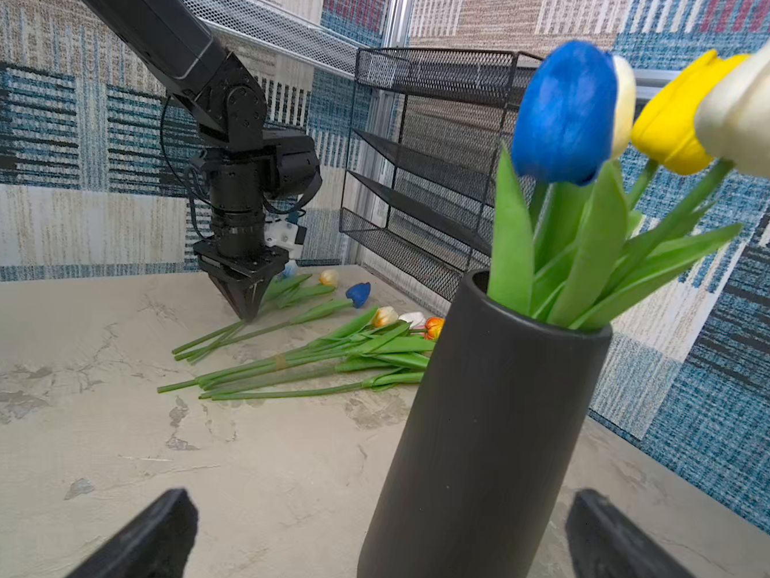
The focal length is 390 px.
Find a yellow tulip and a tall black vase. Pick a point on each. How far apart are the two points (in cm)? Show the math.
Yellow tulip: at (662, 135), depth: about 16.3 cm
Tall black vase: at (512, 374), depth: about 16.5 cm
Difference in the image plane: about 11.2 cm
Depth difference = 16.5 - 16.3 = 0.2 cm
Total distance = sqrt(difference in the image plane^2 + depth difference^2) = sqrt(11.2^2 + 0.2^2) = 11.2 cm
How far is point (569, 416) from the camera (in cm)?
17.3
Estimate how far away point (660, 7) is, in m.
0.462
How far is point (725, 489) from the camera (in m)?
0.453
